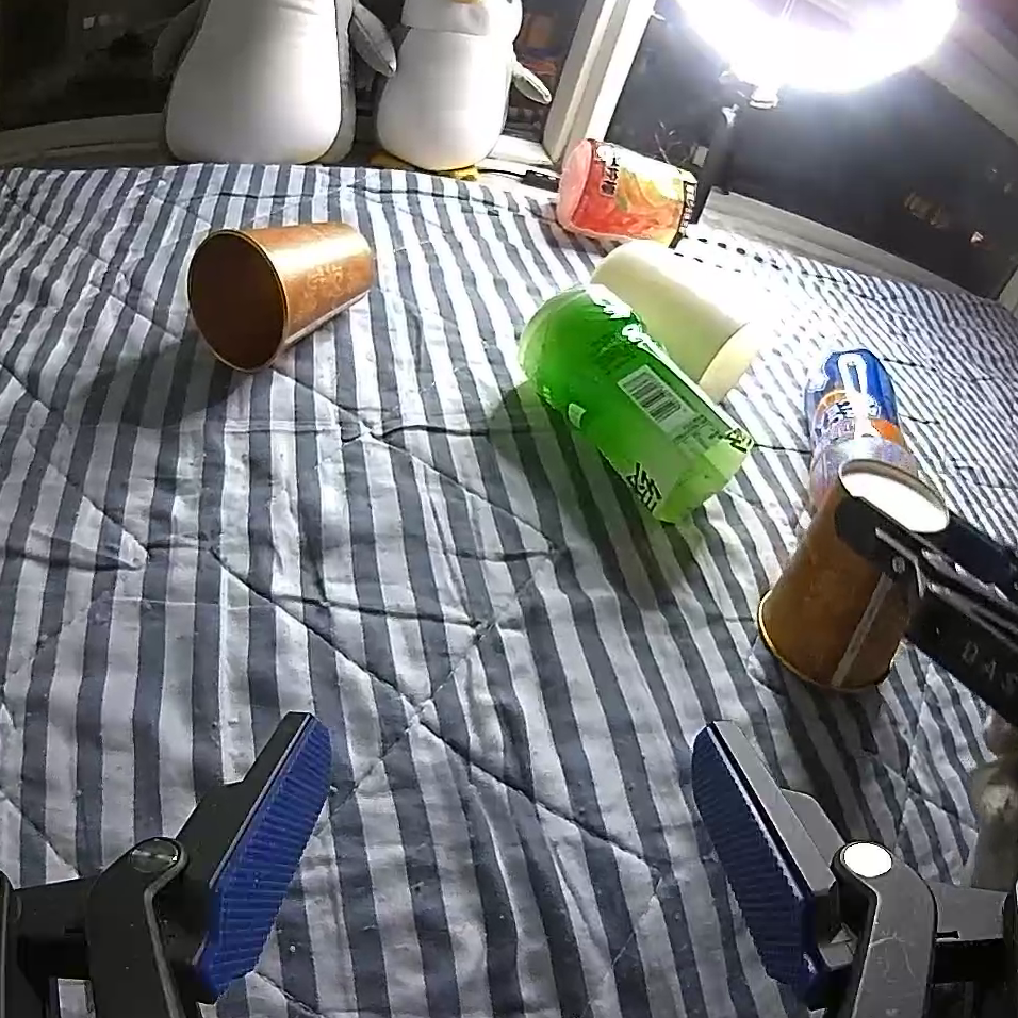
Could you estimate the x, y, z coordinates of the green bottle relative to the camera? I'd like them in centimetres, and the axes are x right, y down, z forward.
(4.0, -8.9, 30.7)
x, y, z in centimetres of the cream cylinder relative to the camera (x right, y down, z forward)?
(10.7, -13.5, 34.5)
